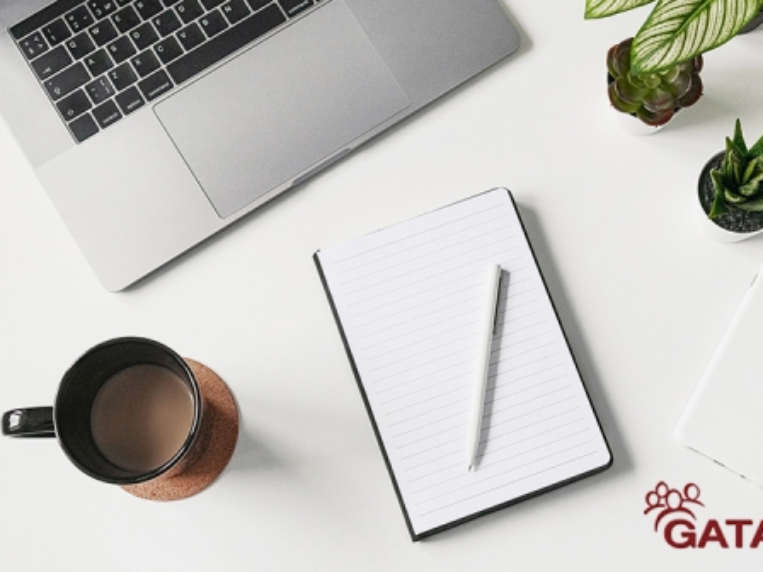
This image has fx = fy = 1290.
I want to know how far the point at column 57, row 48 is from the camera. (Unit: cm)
90.7 cm

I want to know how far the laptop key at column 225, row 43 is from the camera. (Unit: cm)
91.1 cm

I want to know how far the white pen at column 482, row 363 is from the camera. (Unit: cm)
87.3 cm

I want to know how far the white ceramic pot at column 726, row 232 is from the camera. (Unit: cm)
88.0 cm

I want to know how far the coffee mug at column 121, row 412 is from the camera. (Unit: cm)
83.9 cm

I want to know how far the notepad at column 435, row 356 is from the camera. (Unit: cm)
88.4 cm

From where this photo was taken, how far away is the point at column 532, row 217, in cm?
91.1 cm

